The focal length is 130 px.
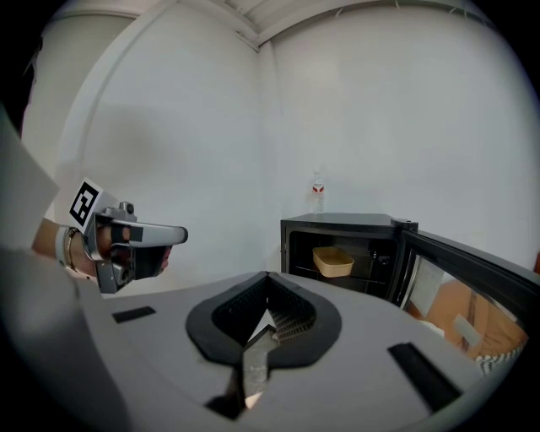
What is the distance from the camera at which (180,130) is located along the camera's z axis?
1.399ft

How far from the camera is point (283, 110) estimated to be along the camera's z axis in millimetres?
750

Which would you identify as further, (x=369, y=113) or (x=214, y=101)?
(x=214, y=101)

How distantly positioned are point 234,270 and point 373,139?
3.301 feet

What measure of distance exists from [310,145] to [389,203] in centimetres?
52.1

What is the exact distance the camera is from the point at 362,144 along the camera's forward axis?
0.51m

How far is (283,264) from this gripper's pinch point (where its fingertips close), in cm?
36.6

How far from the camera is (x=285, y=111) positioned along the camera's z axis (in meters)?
0.74

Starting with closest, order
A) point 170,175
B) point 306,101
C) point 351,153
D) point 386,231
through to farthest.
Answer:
point 386,231 < point 170,175 < point 351,153 < point 306,101

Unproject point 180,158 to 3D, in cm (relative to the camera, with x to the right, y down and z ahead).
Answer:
(-37.8, -23.3, 44.9)

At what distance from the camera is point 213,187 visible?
0.58 meters

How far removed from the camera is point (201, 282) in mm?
521

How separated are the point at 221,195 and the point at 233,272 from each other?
0.43 m

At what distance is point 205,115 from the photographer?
50.5 centimetres

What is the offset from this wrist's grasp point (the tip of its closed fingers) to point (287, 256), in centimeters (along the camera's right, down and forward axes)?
(6.6, 9.7, 32.5)

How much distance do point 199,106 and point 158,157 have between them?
0.34 metres

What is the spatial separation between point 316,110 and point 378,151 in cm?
42.5

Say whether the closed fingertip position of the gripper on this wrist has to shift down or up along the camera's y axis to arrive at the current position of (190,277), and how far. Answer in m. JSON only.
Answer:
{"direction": "down", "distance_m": 0.234}

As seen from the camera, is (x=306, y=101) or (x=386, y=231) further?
(x=306, y=101)

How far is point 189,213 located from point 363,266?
83.0 cm

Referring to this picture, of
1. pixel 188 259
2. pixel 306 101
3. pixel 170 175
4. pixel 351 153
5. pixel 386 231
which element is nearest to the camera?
pixel 386 231

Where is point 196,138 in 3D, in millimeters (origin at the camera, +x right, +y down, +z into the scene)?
(-342, -343, 489)

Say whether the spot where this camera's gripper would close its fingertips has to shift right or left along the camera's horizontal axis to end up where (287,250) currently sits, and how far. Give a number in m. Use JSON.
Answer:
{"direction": "right", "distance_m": 0.065}

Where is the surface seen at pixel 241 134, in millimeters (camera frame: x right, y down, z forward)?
(-174, -476, 689)

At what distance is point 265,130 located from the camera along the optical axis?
806mm

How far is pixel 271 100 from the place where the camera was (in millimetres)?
754

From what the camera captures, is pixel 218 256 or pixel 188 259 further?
pixel 218 256
